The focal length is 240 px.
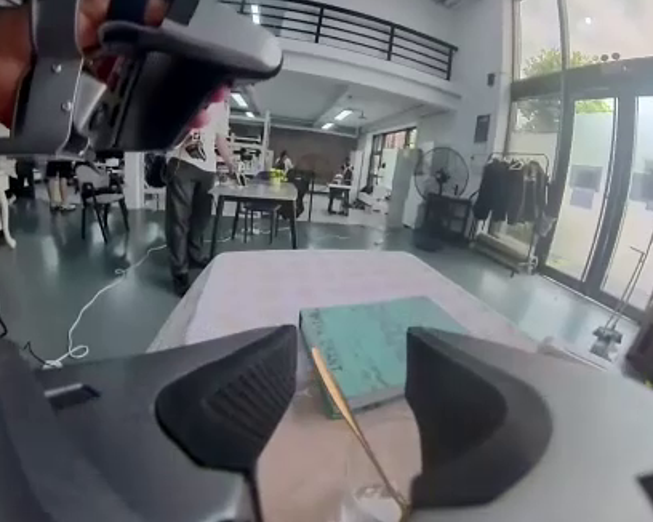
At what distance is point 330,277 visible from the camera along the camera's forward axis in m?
0.602

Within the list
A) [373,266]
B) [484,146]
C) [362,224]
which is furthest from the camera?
[362,224]

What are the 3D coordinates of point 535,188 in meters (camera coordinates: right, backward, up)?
(2.511, -2.208, 0.766)

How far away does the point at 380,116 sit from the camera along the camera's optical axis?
5139mm

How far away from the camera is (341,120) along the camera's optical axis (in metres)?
5.269

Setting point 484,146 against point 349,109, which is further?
point 349,109

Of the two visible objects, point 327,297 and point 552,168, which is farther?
point 552,168

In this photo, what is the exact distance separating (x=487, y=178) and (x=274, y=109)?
201.33 inches

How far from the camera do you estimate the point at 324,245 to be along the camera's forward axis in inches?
128.90

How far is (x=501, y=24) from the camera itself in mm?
1992

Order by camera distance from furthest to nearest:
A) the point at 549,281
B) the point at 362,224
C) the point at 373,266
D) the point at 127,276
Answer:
1. the point at 362,224
2. the point at 549,281
3. the point at 127,276
4. the point at 373,266

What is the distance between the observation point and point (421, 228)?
4.137m

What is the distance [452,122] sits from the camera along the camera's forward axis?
11.743ft

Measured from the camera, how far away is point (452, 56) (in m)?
3.148

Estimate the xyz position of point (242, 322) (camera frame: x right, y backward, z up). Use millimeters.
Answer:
(-136, -389, -102)

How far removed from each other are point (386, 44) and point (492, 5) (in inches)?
78.59

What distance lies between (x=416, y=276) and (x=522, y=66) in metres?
4.169

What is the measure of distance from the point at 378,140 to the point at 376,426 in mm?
6340

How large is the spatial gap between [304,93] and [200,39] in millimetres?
5471

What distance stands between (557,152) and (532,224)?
1040mm

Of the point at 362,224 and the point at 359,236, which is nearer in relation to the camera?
the point at 359,236

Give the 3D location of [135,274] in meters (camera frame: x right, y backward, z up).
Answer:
(-1.718, -1.918, -0.190)

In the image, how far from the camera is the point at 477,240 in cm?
339.3
